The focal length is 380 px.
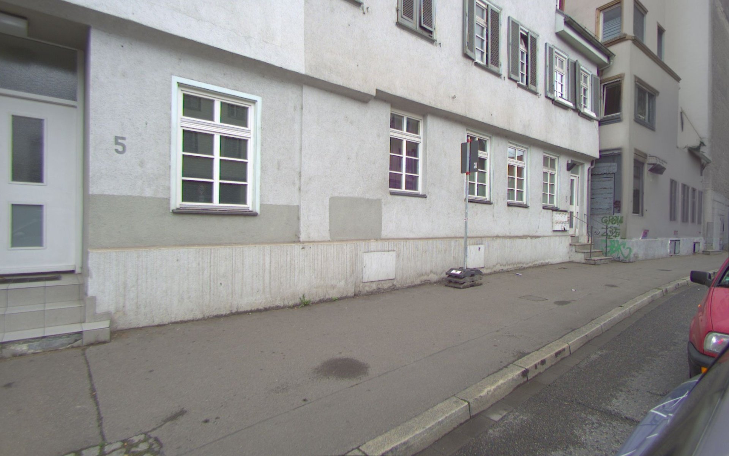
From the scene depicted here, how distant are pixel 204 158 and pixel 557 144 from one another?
34.9ft

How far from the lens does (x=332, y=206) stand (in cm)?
638

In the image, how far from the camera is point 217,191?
5320 millimetres

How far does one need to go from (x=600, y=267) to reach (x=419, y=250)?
661cm

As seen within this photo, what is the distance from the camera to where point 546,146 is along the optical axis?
1157 cm

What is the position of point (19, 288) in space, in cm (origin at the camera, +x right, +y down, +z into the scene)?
(-361, 66, 400)

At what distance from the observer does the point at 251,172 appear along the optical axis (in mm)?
5642

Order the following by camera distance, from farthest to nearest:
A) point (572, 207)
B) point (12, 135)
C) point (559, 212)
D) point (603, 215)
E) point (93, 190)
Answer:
point (603, 215) → point (572, 207) → point (559, 212) → point (12, 135) → point (93, 190)

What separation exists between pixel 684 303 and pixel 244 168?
323 inches

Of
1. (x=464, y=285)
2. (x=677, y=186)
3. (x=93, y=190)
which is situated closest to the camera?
(x=93, y=190)

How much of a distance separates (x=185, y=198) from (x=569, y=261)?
1165cm

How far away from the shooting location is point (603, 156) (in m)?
14.0

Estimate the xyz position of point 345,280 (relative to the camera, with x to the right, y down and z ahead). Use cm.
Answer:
(-24, 92, 640)

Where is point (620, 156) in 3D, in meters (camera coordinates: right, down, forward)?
(9.39, -2.31, 13.58)

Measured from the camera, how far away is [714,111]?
16813 millimetres

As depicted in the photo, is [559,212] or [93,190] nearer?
[93,190]

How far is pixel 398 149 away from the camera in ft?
26.2

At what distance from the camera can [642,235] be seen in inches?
527

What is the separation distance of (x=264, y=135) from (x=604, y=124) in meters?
13.6

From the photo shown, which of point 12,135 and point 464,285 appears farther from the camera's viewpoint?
point 464,285

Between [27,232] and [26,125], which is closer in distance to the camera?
[27,232]

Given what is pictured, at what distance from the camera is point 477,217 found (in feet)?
30.3

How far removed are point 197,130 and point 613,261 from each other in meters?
13.4
